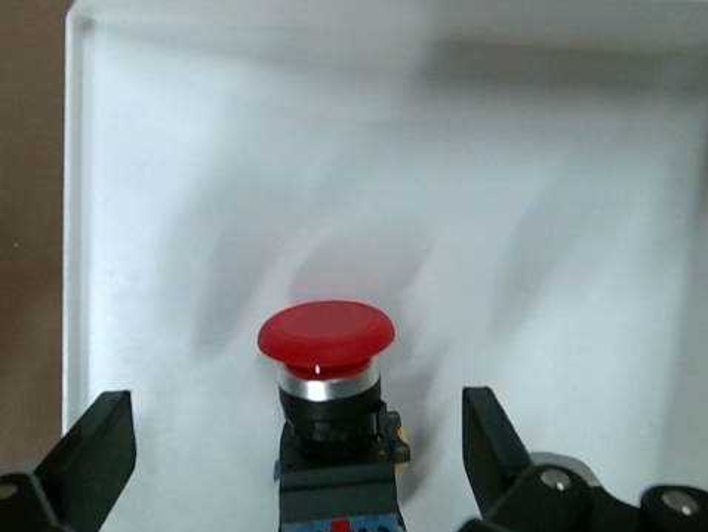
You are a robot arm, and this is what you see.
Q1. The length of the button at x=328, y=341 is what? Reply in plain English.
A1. 4.1 cm or so.

